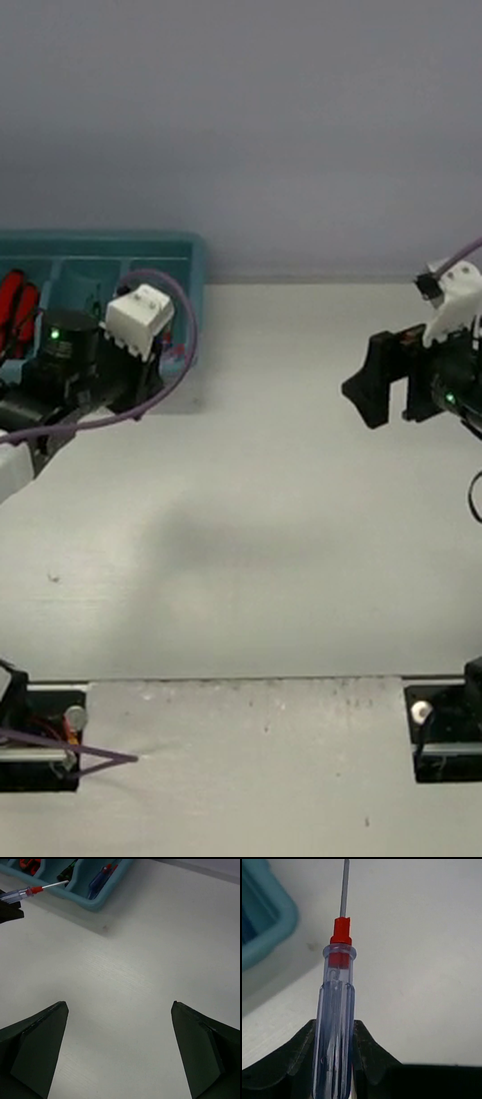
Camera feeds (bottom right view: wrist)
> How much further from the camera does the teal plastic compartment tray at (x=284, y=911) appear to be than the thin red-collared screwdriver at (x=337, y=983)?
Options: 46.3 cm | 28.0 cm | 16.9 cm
16.9 cm
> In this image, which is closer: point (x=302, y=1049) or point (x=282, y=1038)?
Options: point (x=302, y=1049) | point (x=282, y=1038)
point (x=302, y=1049)
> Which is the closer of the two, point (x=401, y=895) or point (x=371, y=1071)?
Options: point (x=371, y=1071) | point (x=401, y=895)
point (x=371, y=1071)
